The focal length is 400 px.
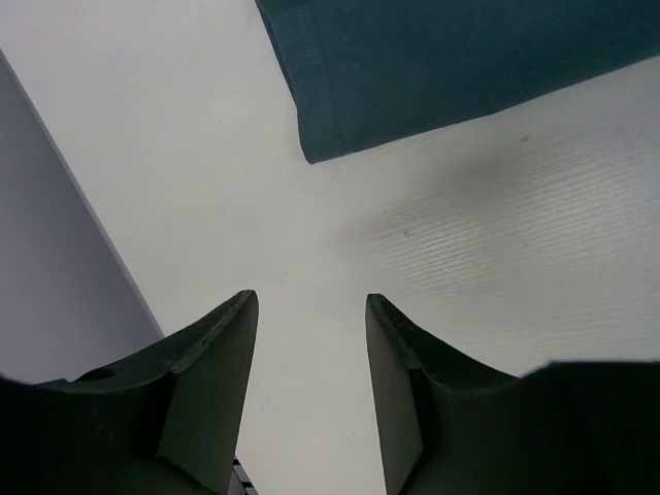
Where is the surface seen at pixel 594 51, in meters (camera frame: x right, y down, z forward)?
(0.107, -0.081, 0.159)

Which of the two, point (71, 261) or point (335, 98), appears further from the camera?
point (71, 261)

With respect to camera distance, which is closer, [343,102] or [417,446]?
[417,446]

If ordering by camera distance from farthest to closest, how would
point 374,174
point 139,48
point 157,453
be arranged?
point 139,48, point 374,174, point 157,453

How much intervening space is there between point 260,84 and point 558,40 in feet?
0.47

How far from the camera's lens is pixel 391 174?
215 millimetres

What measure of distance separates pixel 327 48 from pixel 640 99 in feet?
0.45

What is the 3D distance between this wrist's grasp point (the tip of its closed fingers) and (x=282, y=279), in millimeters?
121

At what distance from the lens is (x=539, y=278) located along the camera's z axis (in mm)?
208

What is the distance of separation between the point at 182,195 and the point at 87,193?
9.0 centimetres

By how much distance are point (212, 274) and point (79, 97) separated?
15.0 cm

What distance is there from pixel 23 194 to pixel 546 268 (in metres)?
0.38

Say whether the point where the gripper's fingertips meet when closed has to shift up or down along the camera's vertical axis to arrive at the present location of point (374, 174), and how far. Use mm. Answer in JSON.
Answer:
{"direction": "up", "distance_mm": 60}

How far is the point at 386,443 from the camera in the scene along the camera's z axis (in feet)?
0.34

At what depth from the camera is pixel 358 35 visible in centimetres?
18.8

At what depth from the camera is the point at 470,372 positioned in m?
0.07

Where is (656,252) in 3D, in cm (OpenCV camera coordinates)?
(15.3, -0.1, 18.4)

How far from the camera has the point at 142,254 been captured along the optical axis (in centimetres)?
30.7

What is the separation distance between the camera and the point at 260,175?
0.800 feet

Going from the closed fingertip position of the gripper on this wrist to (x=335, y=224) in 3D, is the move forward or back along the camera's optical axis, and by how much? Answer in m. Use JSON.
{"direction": "forward", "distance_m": 0.089}

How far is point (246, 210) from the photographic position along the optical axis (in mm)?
257

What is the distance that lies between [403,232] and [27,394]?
0.657 feet

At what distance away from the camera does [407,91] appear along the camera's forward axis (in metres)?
0.19

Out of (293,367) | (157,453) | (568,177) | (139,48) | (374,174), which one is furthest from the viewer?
(293,367)

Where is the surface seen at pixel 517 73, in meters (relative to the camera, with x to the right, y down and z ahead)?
(0.082, -0.077, 0.171)

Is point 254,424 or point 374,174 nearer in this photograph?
point 374,174

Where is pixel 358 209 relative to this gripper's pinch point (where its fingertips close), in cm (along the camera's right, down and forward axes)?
(2.4, -4.2, 8.0)
